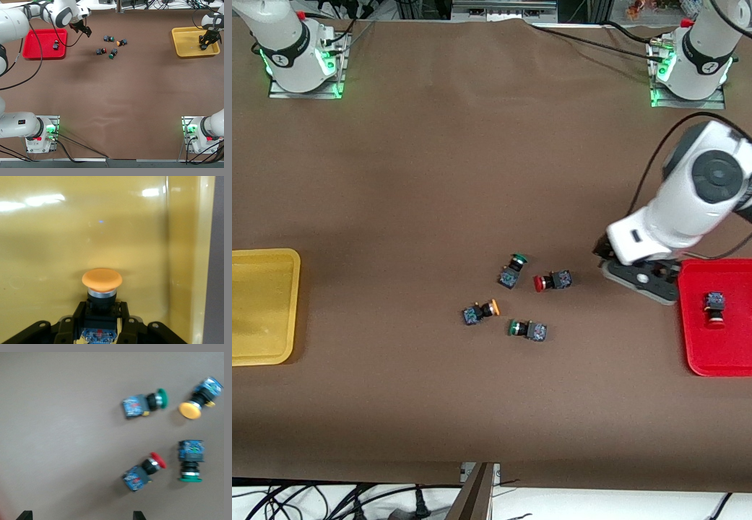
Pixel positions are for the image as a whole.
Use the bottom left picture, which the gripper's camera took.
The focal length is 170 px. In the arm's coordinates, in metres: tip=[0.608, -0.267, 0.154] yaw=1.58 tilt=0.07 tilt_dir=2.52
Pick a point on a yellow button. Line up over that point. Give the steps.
Yellow button: at (198, 398)
Where the gripper would land: (85, 480)
Gap right in the image ~ 0.211 m
Gap up in the image ~ 0.149 m
Image right, in the arm's axes = (cos(yaw), sin(yaw)) = (cos(1.58), sin(1.58)) = (-0.009, 1.000)
Image up, in the arm's axes = (-sin(yaw), cos(yaw)) = (-1.000, -0.009)
Move = gap right * image right + gap up * image up = 0.211 * (-0.009, 1.000) + 0.149 * (-1.000, -0.009) = (-0.151, 0.210) m
Goal = tip + move = (0.608, -0.267) + (-0.151, 0.210) = (0.457, -0.057) m
Length of the move = sqrt((-0.151)**2 + 0.210**2) = 0.259 m
Lined up to begin with (within 0.02 m)? 0.259 >= 0.02, so no
